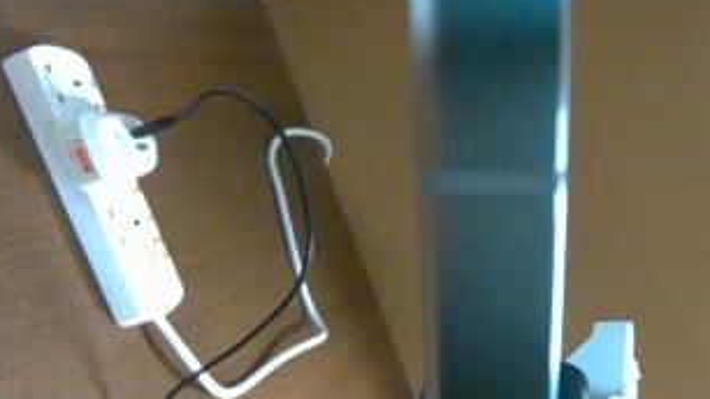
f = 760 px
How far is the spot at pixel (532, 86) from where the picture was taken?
2.0 inches.
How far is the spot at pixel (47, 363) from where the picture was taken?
20.5 inches.
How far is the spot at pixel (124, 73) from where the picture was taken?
27.7 inches.
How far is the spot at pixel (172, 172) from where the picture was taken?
28.2 inches.
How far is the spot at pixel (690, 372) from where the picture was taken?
32.9 inches.
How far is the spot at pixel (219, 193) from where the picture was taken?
30.3 inches.
